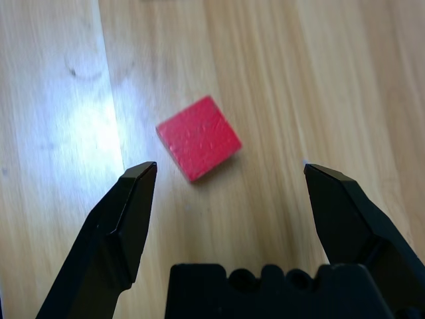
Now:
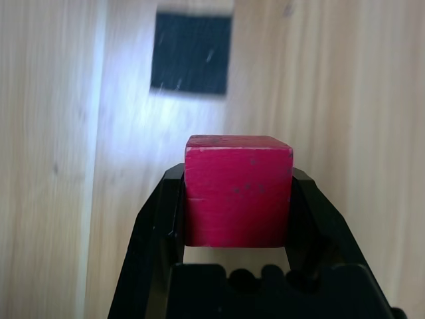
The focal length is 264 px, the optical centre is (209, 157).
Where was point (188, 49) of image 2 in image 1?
out of view
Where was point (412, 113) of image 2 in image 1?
out of view
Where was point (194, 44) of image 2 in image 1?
out of view
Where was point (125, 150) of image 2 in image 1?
[131, 45]
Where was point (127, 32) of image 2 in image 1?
out of view
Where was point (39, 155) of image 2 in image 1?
[55, 63]
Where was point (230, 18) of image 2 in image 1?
out of view
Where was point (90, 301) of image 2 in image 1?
hidden
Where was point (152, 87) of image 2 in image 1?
out of view
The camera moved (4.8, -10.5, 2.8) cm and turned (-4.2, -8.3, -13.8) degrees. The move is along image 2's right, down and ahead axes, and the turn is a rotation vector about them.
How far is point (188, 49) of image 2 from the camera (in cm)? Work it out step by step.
In image 1: out of view, so can't triangulate
Depth ≈ 17.0 cm
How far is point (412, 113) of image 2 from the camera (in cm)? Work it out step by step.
In image 1: out of view, so can't triangulate
Depth ≈ 16.7 cm
